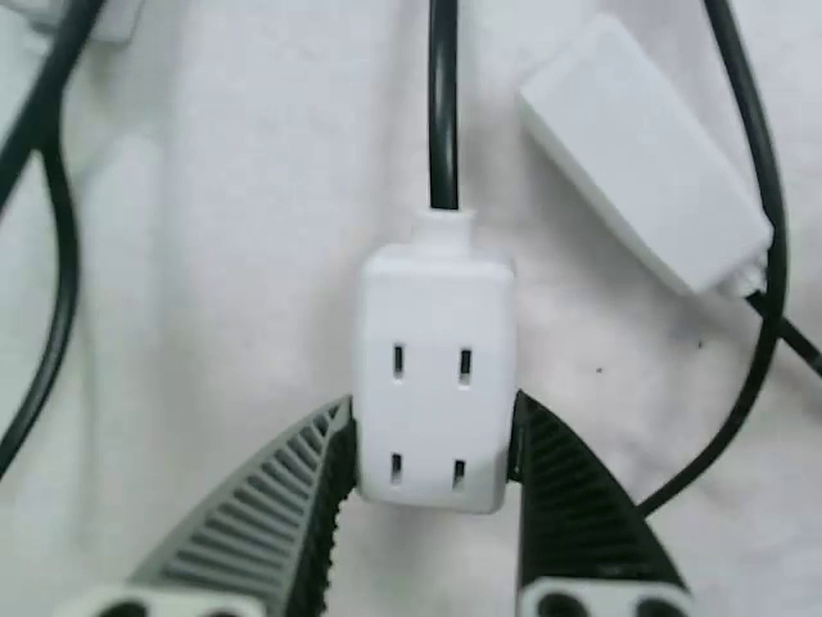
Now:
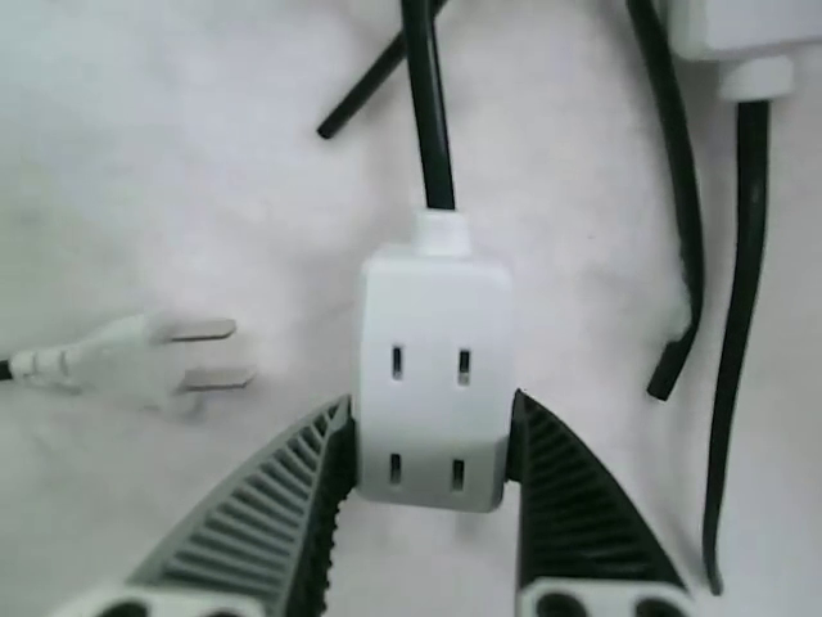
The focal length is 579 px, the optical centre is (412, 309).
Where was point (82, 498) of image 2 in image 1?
out of view
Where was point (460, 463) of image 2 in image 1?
moved
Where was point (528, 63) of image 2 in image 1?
[792, 465]
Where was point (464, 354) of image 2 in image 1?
moved
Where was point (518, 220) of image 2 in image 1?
[799, 577]
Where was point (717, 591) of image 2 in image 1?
out of view
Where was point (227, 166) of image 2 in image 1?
hidden
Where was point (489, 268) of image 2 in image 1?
moved
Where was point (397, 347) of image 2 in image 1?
moved
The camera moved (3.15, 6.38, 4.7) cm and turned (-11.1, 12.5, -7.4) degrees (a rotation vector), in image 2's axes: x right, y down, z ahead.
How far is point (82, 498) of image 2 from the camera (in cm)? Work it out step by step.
Match in image 1: out of view, so can't triangulate
Estimated depth ≈ 15.4 cm
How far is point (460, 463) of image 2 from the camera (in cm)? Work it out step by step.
Match in image 1: it moved, so can't triangulate
Estimated depth ≈ 10.4 cm
